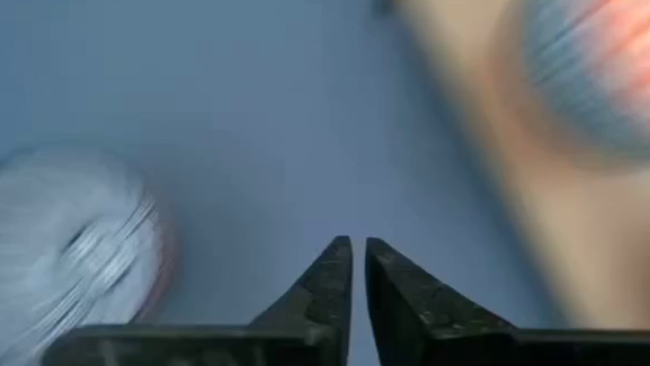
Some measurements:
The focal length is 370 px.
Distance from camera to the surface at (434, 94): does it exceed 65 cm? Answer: no
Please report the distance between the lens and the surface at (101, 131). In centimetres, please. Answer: The distance between the lens and the surface at (101, 131) is 25.6 cm.
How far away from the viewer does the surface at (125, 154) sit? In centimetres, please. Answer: The distance from the camera to the surface at (125, 154) is 25.2 cm.
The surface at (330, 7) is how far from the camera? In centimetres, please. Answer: Looking through the camera, the surface at (330, 7) is about 28.5 cm away.
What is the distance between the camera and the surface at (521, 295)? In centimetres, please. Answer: The camera depth at the surface at (521, 295) is 25.6 cm.
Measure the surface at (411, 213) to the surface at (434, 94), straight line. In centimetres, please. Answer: The surface at (411, 213) and the surface at (434, 94) are 9.3 cm apart.
